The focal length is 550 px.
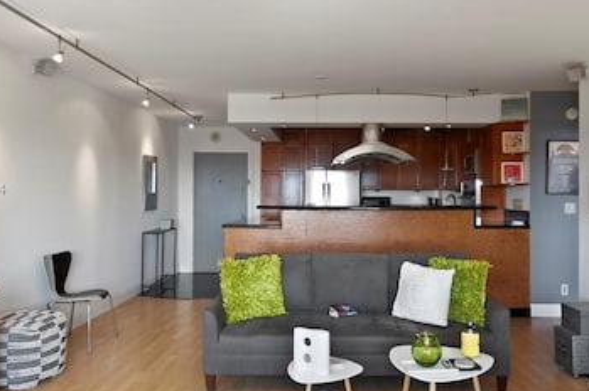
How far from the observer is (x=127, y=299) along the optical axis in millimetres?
7209

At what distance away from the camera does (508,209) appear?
6937mm

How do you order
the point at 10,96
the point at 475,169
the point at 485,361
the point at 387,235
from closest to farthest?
the point at 485,361
the point at 10,96
the point at 387,235
the point at 475,169

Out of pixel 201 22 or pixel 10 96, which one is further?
pixel 10 96

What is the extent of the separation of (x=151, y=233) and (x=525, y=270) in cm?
511

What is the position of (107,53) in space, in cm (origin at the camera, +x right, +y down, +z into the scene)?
(-153, -118, 462)

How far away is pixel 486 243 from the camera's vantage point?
5.91 m

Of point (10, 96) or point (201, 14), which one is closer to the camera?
point (201, 14)

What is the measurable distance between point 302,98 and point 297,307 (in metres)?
2.93

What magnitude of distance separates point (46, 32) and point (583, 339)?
15.0ft

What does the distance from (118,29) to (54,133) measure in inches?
71.2

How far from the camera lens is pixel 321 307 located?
4.42m

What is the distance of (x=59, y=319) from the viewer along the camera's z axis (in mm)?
4341

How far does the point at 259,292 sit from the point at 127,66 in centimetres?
248

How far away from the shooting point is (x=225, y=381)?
13.5 ft

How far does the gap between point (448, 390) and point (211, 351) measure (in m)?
1.68

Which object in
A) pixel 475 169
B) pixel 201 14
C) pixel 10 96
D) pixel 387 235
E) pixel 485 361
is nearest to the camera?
pixel 485 361

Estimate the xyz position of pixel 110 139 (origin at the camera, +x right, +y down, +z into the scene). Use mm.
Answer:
(-2177, -676, 6685)

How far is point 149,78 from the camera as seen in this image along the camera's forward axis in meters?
5.63

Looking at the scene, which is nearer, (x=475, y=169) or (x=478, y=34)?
(x=478, y=34)

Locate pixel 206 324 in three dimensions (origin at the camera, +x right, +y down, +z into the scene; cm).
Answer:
(-59, 87, 376)

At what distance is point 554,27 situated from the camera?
3.70 meters

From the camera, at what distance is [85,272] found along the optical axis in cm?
602
